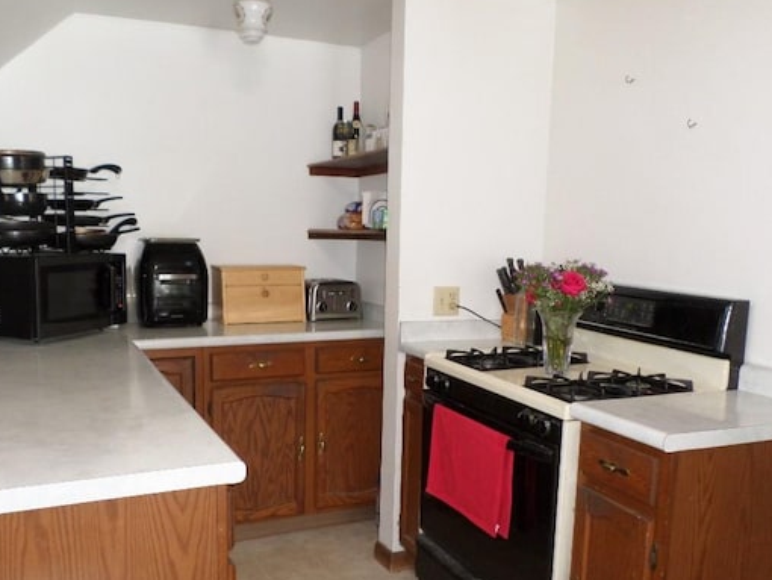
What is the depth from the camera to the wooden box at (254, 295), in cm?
325.2
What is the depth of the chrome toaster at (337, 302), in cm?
339.5
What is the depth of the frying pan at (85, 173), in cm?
294.9
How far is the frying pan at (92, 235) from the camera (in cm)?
299.4
